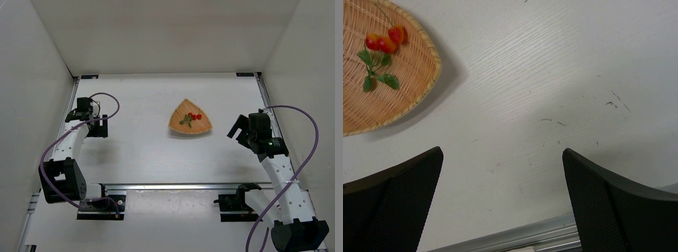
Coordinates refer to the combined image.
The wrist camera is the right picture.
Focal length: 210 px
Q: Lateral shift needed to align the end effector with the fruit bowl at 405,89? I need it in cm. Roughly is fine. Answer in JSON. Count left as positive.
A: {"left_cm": 16}
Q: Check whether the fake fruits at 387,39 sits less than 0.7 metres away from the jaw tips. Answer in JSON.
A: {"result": true}
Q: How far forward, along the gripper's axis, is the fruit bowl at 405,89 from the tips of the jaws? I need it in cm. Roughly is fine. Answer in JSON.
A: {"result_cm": 17}
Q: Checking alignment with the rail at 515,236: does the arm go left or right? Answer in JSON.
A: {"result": "right"}
